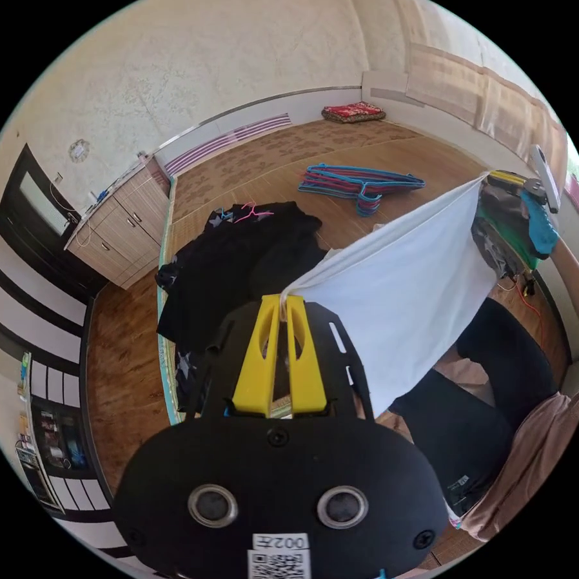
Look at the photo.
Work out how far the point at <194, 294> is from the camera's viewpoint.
From the lens, the point at <194, 294> is about 0.562 m away.

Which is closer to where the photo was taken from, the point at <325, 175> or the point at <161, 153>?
Comparing how far the point at <325, 175> and the point at <161, 153> are from the camera, the nearer is the point at <325, 175>.

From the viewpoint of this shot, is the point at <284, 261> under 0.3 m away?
No.

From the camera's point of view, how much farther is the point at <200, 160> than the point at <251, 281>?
The depth gap between the point at <251, 281> and the farther point at <200, 160> is 0.882 m.

